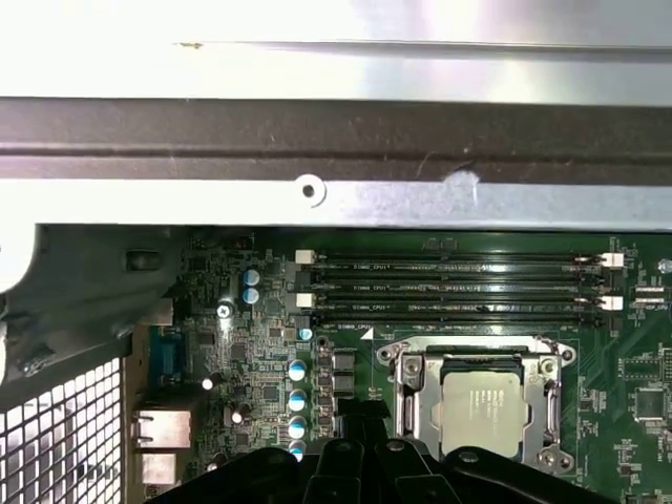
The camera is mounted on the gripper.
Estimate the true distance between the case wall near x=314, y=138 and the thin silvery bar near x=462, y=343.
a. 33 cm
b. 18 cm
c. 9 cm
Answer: b.
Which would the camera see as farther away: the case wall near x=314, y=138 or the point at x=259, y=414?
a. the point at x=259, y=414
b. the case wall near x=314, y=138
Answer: a.
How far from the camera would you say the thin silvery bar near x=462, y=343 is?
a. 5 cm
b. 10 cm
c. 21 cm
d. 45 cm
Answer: c.
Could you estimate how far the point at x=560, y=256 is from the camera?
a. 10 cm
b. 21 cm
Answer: b.
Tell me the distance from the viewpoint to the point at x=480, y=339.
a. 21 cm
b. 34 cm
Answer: a.
